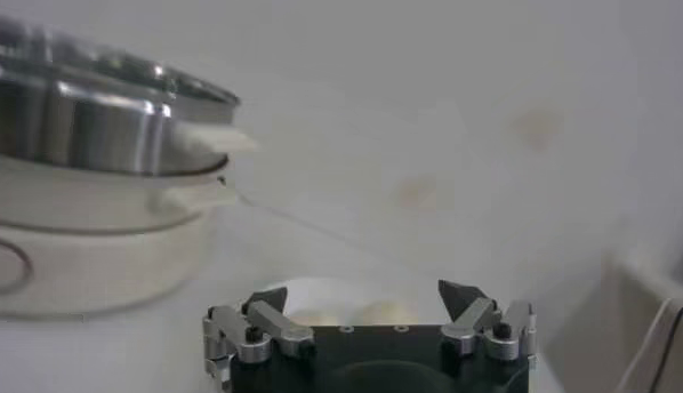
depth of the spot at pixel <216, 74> It's about 71.4 cm away.
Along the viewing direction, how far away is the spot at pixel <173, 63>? Depth: 71.9 cm.
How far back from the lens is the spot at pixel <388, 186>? The camera is 67.8 cm from the spot at pixel <388, 186>.
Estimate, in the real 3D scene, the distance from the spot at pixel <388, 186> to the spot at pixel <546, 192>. I'd say 26.8 cm.
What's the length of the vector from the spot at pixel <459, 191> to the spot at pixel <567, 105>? Somewhere around 21.9 cm.
